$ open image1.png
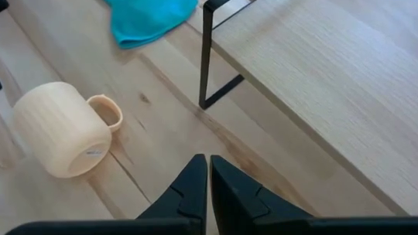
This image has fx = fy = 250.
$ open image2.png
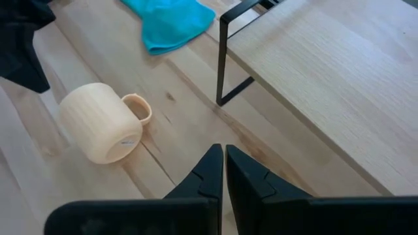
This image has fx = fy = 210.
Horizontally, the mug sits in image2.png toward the left.
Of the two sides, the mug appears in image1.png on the left.
